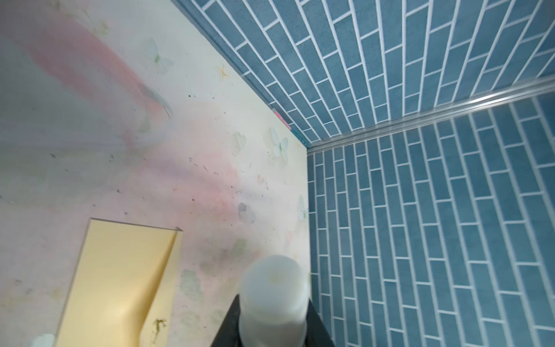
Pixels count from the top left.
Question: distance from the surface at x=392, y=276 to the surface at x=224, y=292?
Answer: 0.529 m.

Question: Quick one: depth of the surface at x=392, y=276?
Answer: 0.598 m.

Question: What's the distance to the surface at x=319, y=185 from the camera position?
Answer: 0.798 m.

